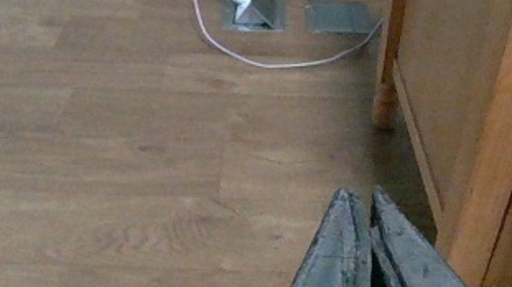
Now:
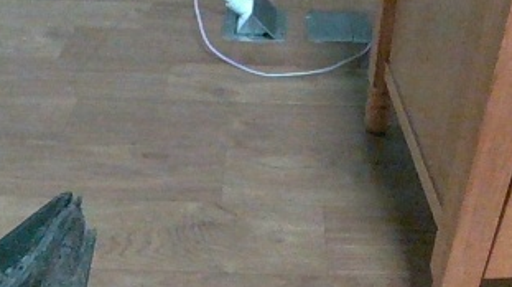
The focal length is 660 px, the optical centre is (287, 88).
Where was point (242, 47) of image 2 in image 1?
[241, 36]
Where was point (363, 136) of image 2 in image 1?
[364, 129]
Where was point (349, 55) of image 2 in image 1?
[349, 46]
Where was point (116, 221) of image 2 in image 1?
[112, 217]
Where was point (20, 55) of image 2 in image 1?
[15, 44]
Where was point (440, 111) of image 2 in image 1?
[442, 111]
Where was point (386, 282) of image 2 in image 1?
hidden
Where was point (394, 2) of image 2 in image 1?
out of view
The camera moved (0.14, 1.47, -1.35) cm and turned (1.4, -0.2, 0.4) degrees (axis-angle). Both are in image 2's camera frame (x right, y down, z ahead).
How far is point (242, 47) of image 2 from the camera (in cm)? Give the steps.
Match in image 1: (241, 36)
Lens distortion: small
With the camera's turn undone = (241, 36) rotated by (-1.4, 0.2, -0.4) degrees = (243, 53)
Shift in y = 53 - 47 = 6 px, too small to triangulate
Estimated depth ≈ 118.6 cm
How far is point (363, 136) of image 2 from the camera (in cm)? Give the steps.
Match in image 1: (364, 129)
Lens distortion: small
With the camera's turn undone = (364, 129) rotated by (-1.4, 0.2, -0.4) degrees = (367, 145)
Shift in y = 145 - 136 = 9 px, too small to triangulate
Estimated depth ≈ 99.3 cm
